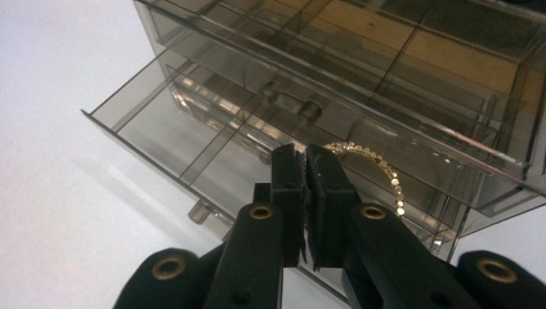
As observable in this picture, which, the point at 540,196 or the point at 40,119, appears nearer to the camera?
the point at 540,196

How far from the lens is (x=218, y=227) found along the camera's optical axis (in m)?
0.156

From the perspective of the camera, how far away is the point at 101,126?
0.566 ft

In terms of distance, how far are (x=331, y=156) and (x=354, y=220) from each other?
3.2cm

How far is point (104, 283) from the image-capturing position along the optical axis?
18.4 cm

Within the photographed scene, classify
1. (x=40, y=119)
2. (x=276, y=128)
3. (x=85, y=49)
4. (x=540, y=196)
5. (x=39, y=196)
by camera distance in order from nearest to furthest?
(x=540, y=196) → (x=276, y=128) → (x=39, y=196) → (x=40, y=119) → (x=85, y=49)

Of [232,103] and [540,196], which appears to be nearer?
[540,196]

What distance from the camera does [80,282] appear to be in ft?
0.604

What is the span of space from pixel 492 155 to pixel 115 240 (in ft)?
0.751

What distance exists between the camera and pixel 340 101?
0.137 metres

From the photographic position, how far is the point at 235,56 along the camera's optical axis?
15.8 centimetres

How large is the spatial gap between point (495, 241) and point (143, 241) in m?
0.255

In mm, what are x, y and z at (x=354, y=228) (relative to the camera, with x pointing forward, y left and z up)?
(66, -20, -18)

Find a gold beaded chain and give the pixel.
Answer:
(395,182)

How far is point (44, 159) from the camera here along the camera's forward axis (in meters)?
0.230

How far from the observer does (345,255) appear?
0.076m

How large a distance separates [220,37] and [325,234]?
0.124 metres

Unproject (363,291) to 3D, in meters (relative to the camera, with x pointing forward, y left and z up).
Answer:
(0.064, -0.021, -0.032)
